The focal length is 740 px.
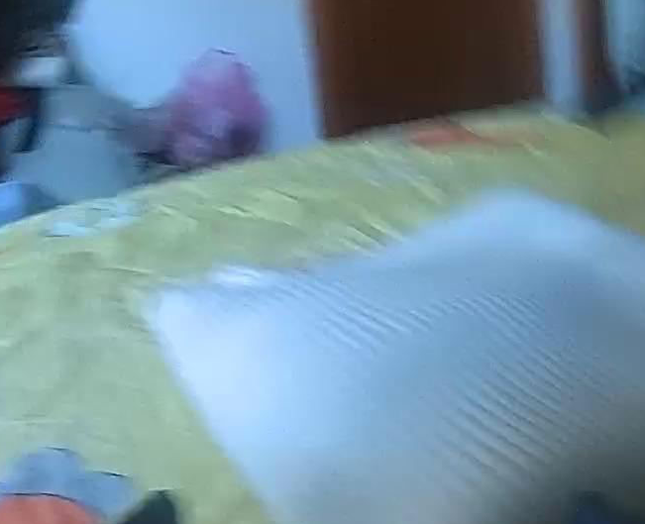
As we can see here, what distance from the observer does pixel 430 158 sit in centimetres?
75.2

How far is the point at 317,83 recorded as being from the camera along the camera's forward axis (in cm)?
245.2

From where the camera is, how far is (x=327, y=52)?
7.905ft

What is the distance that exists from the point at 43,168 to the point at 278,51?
94.6cm

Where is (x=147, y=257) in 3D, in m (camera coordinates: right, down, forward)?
(-0.138, -0.005, 0.574)

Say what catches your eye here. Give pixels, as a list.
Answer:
- sweater (506,360)

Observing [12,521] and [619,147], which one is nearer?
[12,521]

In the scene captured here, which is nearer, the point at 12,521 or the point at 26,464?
the point at 12,521

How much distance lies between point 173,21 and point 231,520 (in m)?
2.24

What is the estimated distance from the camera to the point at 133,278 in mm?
535

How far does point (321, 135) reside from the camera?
2505mm

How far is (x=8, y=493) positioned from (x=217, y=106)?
190.0 centimetres

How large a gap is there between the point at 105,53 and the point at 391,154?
173.5cm

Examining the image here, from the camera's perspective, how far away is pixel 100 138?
186.0 cm

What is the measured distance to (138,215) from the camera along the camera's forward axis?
68.1 cm

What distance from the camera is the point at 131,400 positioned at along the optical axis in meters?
0.37

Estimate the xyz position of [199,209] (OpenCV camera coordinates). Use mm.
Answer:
(-112, -49, 673)

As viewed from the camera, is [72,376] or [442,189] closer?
[72,376]
